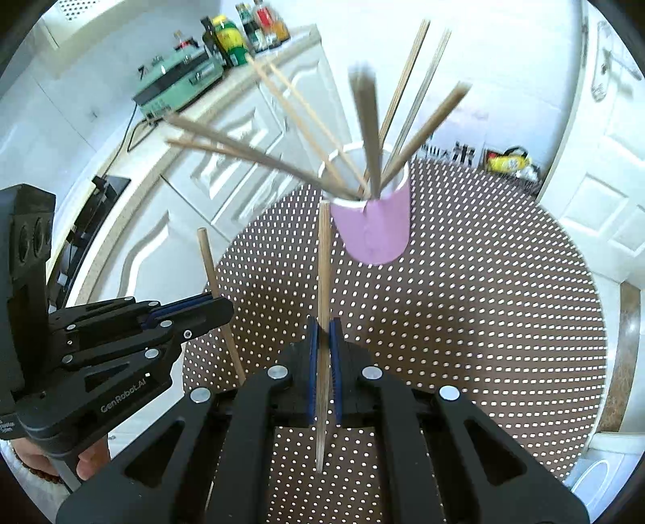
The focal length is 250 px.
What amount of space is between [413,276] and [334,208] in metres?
0.11

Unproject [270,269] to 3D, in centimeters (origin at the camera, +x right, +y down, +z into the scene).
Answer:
(-6.5, 0.8, 30.4)

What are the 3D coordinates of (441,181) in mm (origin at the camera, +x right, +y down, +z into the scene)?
(158, -109, 290)

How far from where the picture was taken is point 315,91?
79.2 cm

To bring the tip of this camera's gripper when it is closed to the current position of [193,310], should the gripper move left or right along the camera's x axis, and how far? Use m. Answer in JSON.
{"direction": "left", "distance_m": 0.072}

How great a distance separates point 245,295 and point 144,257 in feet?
1.27

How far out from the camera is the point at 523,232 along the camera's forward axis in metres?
0.22

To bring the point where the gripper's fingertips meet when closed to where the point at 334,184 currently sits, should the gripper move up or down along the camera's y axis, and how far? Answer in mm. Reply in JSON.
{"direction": "up", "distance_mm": 100}

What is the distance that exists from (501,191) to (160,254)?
0.70 m

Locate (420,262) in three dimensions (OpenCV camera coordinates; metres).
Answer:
(0.106, -0.001, 0.254)

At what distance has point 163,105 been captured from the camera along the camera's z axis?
20.63 inches

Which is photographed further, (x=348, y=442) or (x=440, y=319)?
(x=440, y=319)

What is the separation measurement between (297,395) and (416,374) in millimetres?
175

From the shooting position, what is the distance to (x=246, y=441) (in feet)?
0.15

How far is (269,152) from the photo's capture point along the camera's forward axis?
732 millimetres

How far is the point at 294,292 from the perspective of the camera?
281 mm

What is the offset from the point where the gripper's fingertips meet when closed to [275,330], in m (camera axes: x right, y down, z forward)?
(-0.053, 0.038, 0.138)

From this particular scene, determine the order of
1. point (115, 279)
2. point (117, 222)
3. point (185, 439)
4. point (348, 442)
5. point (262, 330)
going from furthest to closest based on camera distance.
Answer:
point (115, 279) > point (117, 222) > point (262, 330) > point (348, 442) > point (185, 439)

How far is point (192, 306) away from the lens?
4.94 inches

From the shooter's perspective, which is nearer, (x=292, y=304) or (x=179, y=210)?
(x=292, y=304)

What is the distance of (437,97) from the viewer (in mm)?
699

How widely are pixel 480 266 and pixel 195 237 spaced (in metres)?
0.64

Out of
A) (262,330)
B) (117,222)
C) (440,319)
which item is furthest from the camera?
(117,222)

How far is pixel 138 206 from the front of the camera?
431mm

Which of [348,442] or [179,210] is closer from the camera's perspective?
[348,442]

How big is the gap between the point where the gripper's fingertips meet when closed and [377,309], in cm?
12.7

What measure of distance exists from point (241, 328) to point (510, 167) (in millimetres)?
1004
